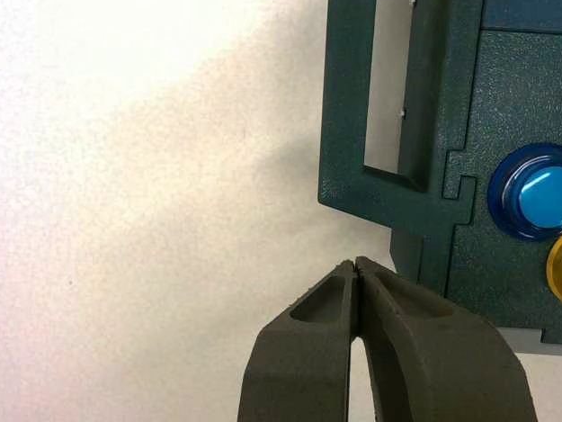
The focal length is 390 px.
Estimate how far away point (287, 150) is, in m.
0.215
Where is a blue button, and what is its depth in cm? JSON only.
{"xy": [550, 197], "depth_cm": 12.4}
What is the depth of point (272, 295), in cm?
23.5
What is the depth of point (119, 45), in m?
0.206
